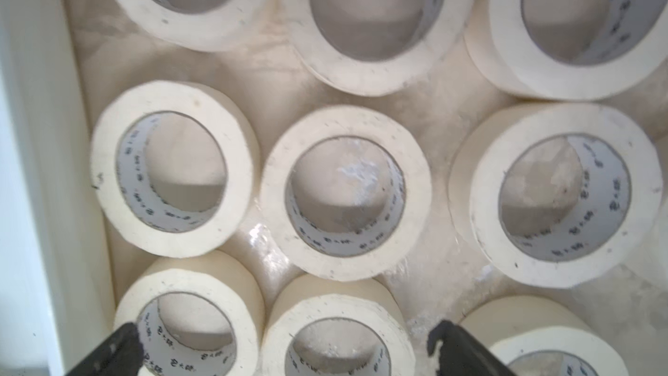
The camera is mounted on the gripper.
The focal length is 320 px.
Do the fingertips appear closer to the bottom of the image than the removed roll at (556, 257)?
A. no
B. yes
B
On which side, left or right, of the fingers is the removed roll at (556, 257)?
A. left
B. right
B
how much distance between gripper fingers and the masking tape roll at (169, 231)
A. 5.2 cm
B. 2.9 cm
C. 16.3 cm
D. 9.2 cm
C
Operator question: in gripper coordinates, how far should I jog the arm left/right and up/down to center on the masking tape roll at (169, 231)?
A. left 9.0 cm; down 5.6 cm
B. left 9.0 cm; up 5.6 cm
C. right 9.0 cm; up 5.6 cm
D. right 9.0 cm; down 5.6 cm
A
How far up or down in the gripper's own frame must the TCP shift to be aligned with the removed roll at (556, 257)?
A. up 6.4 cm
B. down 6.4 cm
B
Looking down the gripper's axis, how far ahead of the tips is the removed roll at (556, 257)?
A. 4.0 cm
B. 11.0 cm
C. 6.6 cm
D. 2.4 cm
B
